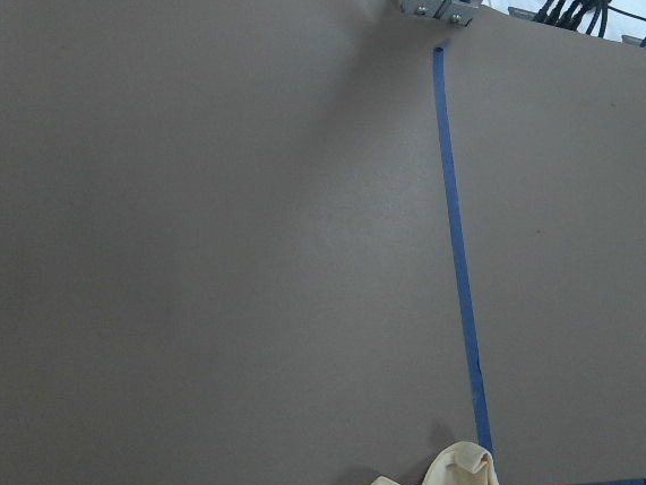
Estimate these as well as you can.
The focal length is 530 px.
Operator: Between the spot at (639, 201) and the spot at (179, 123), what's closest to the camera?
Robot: spot at (179, 123)
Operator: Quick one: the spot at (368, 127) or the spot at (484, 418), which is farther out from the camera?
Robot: spot at (368, 127)
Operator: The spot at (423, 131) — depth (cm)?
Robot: 41.1
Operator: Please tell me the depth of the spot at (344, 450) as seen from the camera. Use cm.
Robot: 30.9
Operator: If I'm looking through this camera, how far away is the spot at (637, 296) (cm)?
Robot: 41.9
